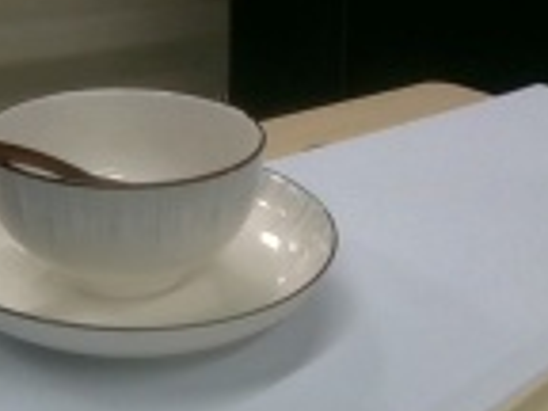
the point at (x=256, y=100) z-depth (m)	1.61
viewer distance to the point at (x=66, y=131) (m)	0.37
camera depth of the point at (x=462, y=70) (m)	1.56
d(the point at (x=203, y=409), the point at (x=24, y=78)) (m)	1.46
